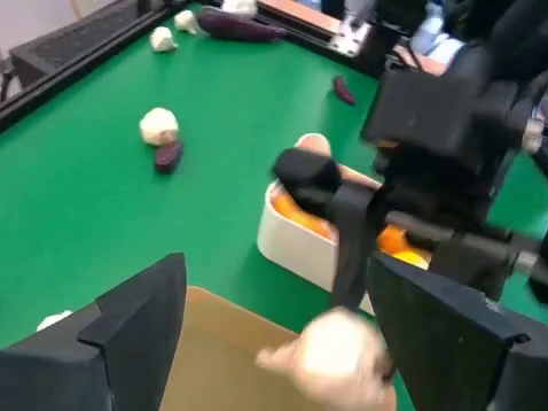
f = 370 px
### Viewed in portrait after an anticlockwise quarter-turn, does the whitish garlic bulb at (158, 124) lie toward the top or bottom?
Bottom

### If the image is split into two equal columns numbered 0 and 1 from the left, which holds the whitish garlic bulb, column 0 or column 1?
Column 0

